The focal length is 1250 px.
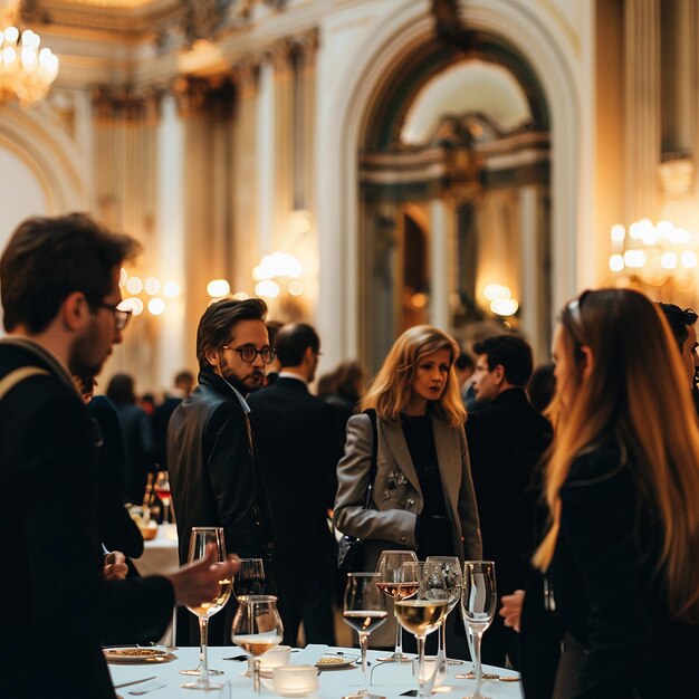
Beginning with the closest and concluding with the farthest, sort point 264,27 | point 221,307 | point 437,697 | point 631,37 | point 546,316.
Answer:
1. point 437,697
2. point 221,307
3. point 631,37
4. point 546,316
5. point 264,27

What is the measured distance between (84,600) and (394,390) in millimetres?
2521

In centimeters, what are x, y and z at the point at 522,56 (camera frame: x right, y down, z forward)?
(170, -288, 1230)

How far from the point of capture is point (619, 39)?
10.9 m

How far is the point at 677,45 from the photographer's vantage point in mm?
9938

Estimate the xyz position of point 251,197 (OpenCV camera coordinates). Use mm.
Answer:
(-1194, -1862, 15281)

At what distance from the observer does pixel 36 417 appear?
2.17 metres

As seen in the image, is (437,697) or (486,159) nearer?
(437,697)

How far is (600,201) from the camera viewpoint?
10.6m

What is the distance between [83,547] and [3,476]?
19 cm

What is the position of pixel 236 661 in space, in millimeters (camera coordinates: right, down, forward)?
(-291, 802, 3213)

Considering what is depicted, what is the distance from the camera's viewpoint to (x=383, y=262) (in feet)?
45.2

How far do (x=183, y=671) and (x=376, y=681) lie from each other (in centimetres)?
48

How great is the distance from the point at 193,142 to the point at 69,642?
578 inches

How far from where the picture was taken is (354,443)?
4574 millimetres

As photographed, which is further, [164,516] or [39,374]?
[164,516]

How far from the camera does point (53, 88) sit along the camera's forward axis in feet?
56.3

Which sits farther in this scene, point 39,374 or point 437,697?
point 437,697

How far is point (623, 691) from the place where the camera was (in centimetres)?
228

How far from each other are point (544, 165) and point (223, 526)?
28.7 ft

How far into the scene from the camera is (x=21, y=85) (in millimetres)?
11234

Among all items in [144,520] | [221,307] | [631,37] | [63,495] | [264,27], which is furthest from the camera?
[264,27]

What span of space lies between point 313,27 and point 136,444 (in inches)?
262
